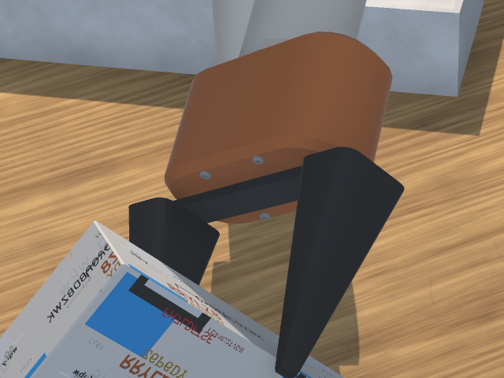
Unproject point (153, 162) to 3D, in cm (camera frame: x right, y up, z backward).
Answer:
(-7.5, 2.0, -120.2)

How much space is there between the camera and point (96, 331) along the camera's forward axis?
0.599m

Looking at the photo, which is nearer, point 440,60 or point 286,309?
point 286,309

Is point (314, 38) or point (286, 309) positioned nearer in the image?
point (286, 309)

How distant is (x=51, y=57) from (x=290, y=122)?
688mm

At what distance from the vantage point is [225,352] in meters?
0.626

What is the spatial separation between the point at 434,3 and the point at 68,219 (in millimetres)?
415

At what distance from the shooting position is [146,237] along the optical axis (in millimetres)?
725

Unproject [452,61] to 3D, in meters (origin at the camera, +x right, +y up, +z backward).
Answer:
(0.157, 0.100, -1.239)

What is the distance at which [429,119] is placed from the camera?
1.231m

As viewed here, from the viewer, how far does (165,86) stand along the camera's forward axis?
1.294 m

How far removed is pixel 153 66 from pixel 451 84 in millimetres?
247

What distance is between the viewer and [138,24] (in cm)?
129.3

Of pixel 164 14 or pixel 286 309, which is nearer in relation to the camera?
pixel 286 309

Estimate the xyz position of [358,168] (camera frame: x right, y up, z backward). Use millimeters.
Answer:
(44, 9, -651)

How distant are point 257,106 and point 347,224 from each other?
0.078 meters

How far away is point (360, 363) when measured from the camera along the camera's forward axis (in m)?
1.000

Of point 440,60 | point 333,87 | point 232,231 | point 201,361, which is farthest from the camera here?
point 440,60

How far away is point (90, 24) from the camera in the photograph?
130.4 centimetres

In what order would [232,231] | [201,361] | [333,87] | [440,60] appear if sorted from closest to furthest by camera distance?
[201,361], [333,87], [232,231], [440,60]

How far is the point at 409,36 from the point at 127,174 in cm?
24.6

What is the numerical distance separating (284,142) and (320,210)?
0.138 ft

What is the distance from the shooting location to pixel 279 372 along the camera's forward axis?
0.635 meters
